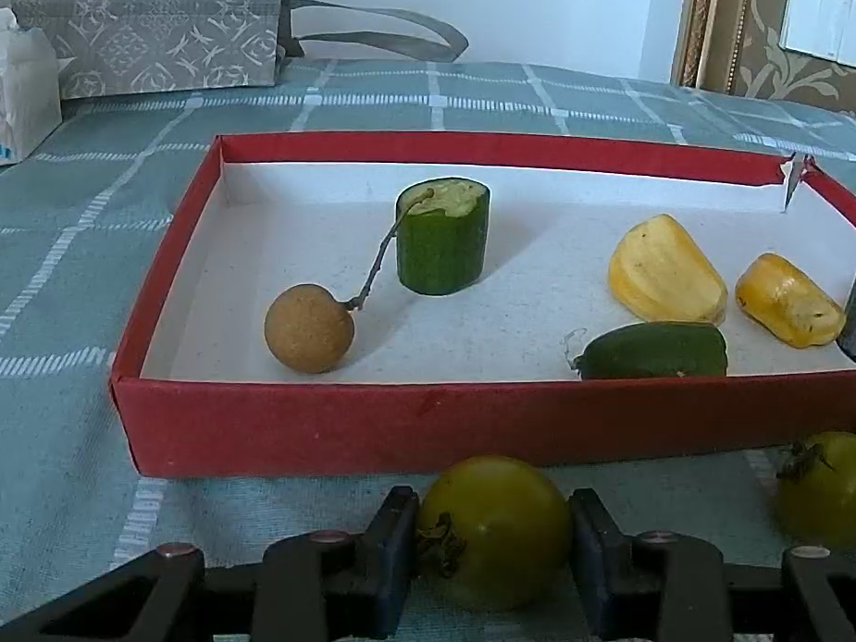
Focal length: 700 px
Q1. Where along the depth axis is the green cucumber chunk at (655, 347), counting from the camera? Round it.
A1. 20 centimetres

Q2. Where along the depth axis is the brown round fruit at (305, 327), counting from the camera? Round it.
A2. 20 centimetres

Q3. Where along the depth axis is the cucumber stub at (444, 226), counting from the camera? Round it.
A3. 24 centimetres

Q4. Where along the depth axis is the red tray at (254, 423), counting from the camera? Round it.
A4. 16 centimetres

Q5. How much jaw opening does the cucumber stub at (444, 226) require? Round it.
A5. 3 centimetres

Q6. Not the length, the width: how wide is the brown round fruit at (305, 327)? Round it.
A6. 3 centimetres

